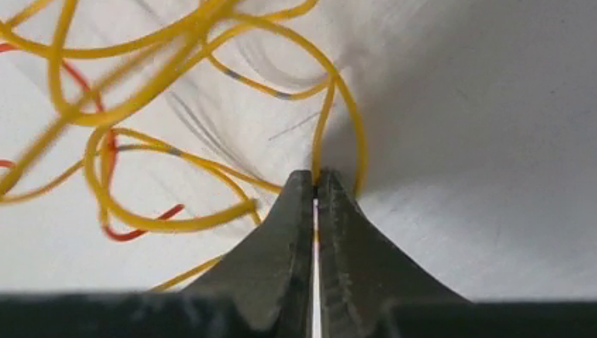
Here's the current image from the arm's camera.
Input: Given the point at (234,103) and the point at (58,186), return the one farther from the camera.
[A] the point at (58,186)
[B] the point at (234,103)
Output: A
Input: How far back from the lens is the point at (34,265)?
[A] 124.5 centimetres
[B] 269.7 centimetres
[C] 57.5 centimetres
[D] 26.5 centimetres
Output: D
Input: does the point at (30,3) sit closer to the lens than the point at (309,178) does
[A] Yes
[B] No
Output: B
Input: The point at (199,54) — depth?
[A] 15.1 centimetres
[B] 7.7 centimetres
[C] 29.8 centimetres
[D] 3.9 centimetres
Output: A
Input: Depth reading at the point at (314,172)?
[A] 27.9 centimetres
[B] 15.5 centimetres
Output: B
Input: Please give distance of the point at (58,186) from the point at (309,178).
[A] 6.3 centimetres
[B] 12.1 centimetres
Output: B
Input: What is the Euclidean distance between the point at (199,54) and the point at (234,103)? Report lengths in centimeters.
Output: 1.5 centimetres
